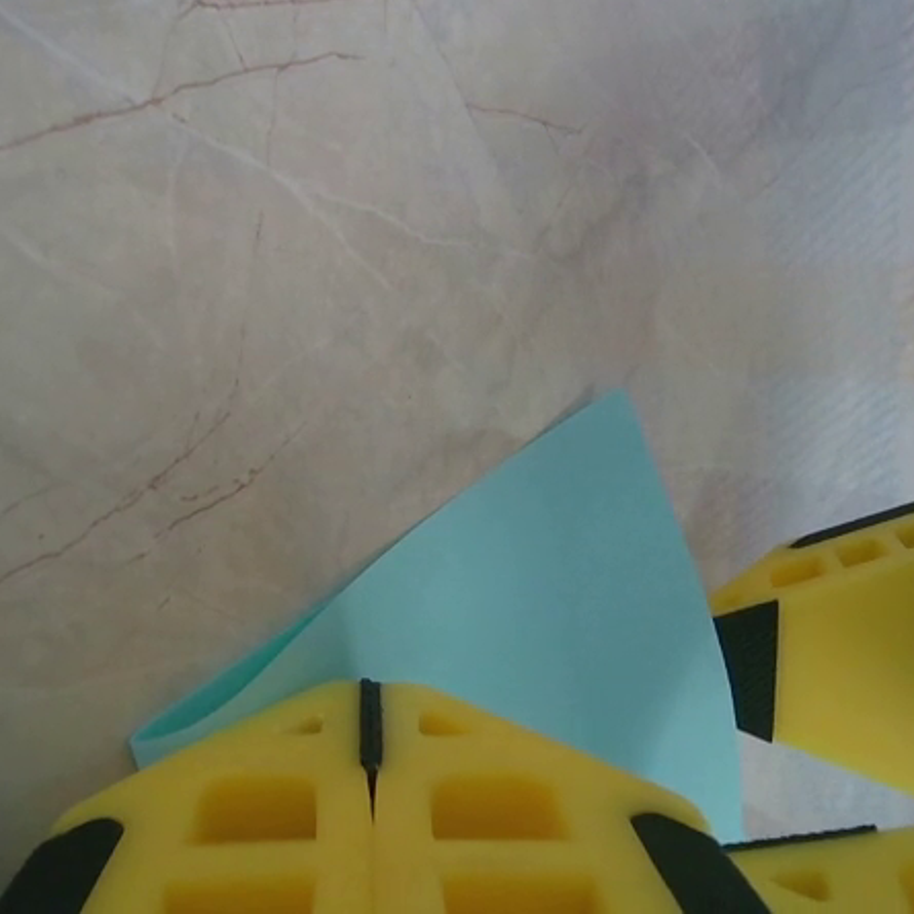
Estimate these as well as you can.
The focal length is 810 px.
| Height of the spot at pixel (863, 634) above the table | 3 centimetres. |
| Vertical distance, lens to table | 7 centimetres. |
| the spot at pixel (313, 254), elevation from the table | 0 centimetres. |
